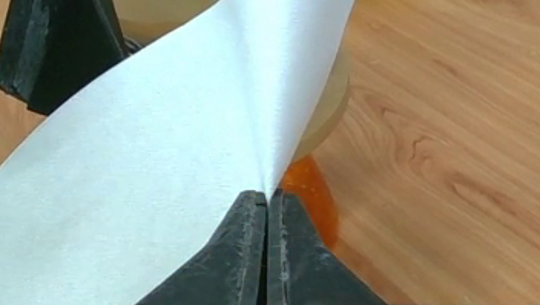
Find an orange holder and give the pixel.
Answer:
[312,196]

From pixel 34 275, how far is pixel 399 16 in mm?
481

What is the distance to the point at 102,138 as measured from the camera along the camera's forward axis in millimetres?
154

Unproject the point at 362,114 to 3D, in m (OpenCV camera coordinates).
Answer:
(0.072, -0.030, 0.508)

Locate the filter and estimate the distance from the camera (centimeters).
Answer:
(131, 181), 15.3 centimeters

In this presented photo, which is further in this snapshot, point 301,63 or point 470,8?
point 470,8

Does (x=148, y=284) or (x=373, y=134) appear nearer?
(x=148, y=284)

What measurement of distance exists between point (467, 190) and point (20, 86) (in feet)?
0.996

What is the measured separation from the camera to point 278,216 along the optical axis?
4.91 inches

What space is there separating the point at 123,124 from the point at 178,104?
14 mm

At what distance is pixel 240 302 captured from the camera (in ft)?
0.282

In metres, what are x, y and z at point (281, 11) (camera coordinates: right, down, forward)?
(0.003, -0.030, 0.139)

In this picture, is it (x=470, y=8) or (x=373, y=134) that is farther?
(x=470, y=8)

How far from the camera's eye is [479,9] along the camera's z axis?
0.566m

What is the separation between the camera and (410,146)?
1.566ft

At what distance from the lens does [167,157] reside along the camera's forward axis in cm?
15.2

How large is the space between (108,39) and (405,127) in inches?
11.91

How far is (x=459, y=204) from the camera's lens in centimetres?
43.7

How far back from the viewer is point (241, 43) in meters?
0.145
